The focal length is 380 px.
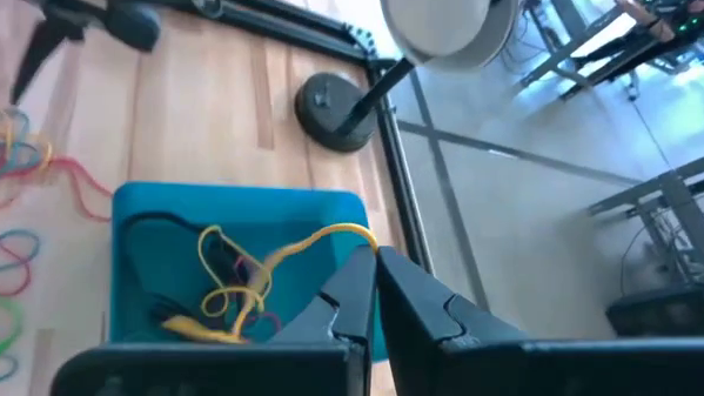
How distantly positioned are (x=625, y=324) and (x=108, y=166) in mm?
2774

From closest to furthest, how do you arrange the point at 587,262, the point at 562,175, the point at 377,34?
the point at 377,34 → the point at 587,262 → the point at 562,175

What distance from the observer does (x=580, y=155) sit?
10.217 feet

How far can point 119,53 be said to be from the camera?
442 millimetres

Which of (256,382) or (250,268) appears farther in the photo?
(250,268)

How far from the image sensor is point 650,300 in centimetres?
216.9

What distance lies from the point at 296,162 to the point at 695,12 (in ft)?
11.483

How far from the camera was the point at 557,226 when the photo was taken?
2.444 meters

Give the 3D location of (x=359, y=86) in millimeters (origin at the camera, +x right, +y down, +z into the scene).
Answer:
(12, -187, 643)

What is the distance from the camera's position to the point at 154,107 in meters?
0.436

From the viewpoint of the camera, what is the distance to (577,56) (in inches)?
131.86

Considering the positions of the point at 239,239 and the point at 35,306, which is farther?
the point at 239,239

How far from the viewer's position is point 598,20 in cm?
267.5

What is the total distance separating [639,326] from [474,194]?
125.9cm

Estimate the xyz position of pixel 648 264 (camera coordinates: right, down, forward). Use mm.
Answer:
(2186, 494, 2817)

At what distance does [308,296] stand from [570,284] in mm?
2275

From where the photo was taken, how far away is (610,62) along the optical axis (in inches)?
125.16
